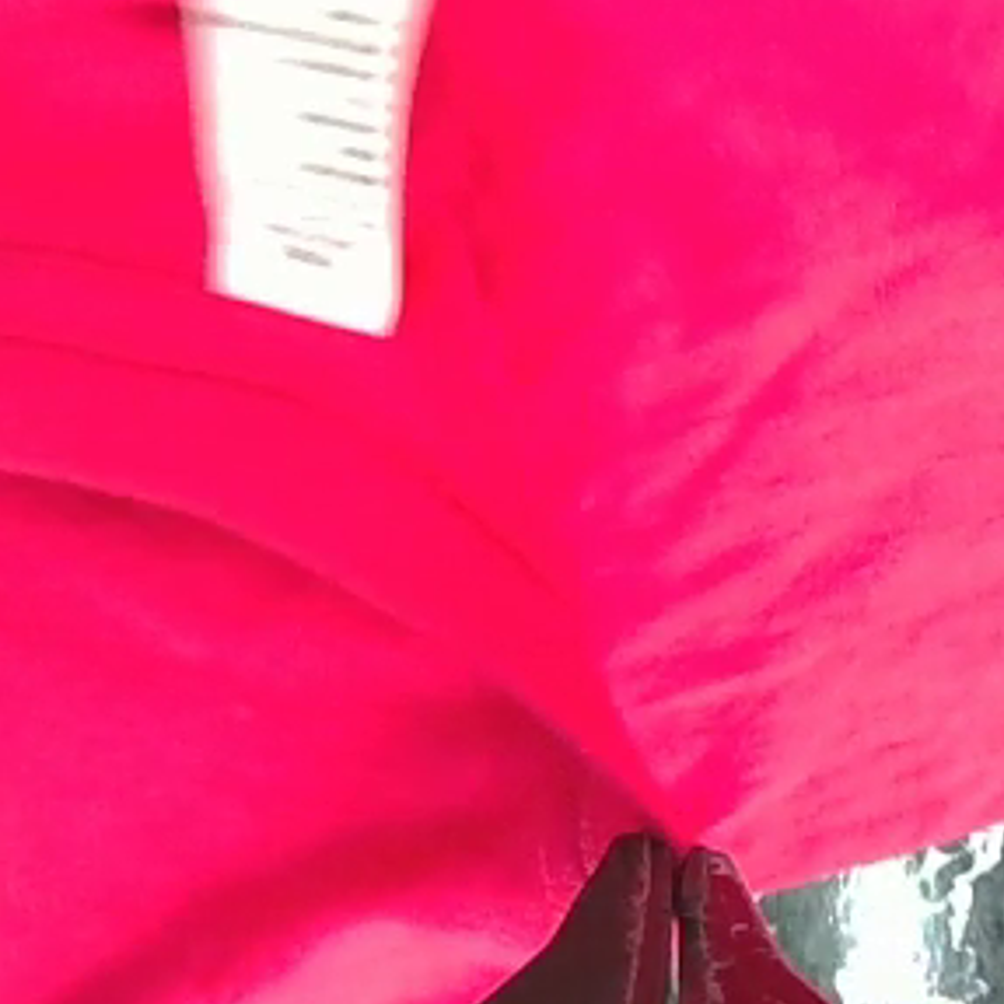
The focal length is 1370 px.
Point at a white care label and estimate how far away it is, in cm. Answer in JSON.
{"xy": [309, 8], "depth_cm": 16.9}
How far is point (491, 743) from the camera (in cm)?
22.0
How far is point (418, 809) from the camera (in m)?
0.221
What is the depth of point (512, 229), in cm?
19.2
